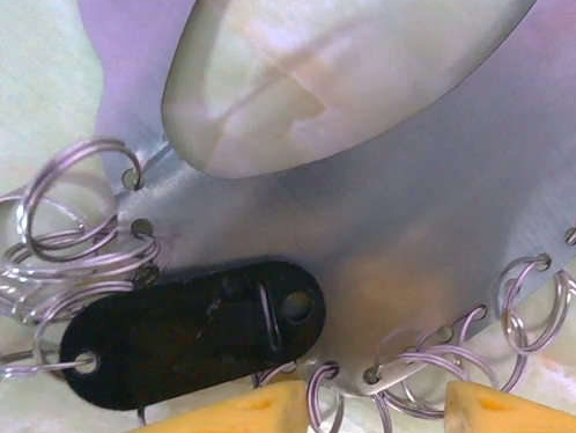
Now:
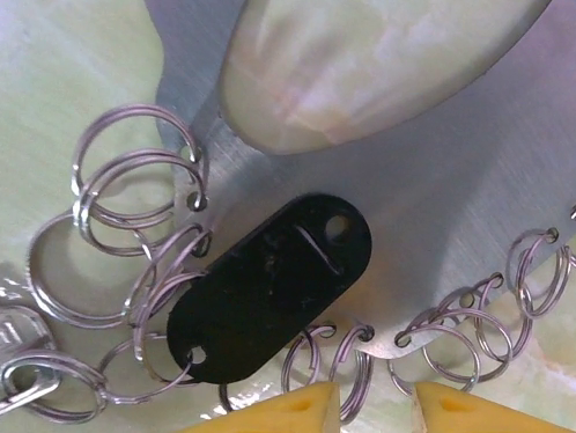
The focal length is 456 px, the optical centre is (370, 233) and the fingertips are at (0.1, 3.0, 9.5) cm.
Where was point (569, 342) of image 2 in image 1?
[571, 340]
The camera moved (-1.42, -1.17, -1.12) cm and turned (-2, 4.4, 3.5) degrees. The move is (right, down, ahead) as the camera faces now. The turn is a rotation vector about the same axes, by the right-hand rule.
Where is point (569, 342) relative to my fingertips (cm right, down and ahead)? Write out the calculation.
Same point in image 1: (571, 340)
Lens distortion: small
With the camera's turn undone = (571, 340) rotated by (2, -4.4, -3.5) degrees = (535, 309)
Shift in x = 535 - 569 = -34 px
Pixels from centre = 535 - 370 = 165 px
Depth = (focal length · move right - pixels from centre · move ahead) / shift = (456 · (-1.42) - 165 · (-1.12)) / (-34) = (-647.52 - (-184.8)) / (-34) = -462.72 / (-34) = 13.6 cm
Right of the camera = (x - centre x) · depth / focal length = (569 - 370) · 13.6 / 456 = 5.9 cm
Down from the camera = (y - centre y) · depth / focal length = (342 - 233) · 13.6 / 456 = 3.3 cm
Offset = (right, down, depth) - fingertips = (5.9, 3.3, 13.6) - (0.1, 3.0, 9.5) = (5.8, 0.3, 4.1) cm
Is that point where the fingertips would close? no
